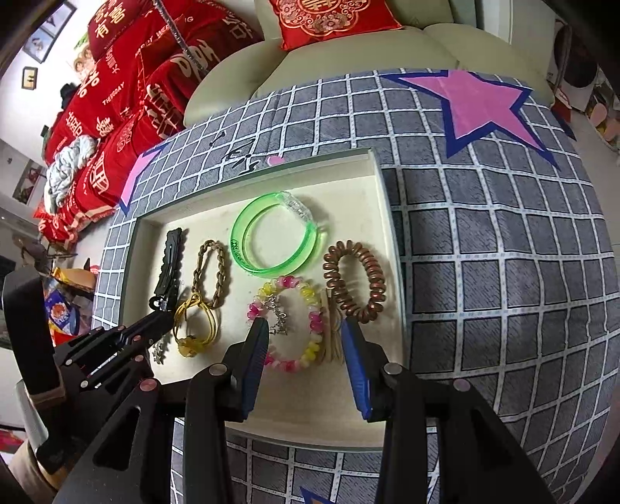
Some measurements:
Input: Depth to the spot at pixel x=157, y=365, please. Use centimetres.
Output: about 21.5 centimetres
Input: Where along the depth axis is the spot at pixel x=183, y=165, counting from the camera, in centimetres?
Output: about 30.2 centimetres
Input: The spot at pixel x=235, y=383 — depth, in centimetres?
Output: about 7.4 centimetres
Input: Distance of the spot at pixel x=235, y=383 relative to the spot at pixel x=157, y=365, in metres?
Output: about 0.212 metres
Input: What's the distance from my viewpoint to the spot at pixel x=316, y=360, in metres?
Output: about 0.164 metres
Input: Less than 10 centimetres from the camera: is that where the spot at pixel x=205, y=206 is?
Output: no
